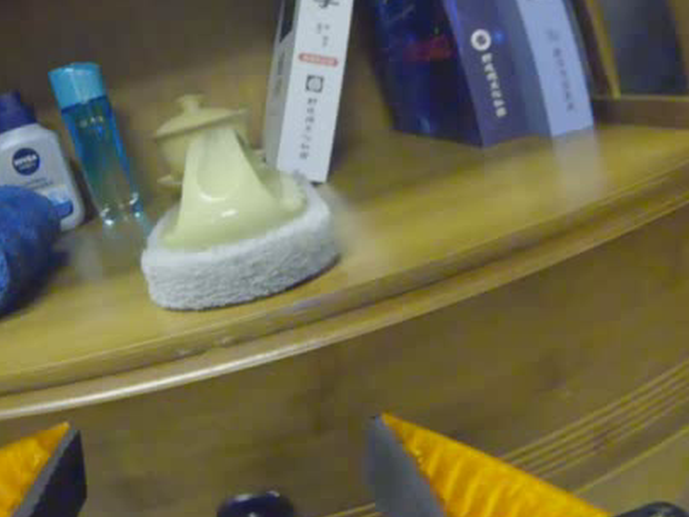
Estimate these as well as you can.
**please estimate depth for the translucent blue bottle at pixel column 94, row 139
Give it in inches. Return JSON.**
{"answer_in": 14.9}

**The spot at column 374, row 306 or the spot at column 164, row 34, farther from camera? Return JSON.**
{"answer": "spot at column 164, row 34"}

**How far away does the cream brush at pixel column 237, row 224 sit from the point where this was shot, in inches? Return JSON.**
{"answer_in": 7.3}

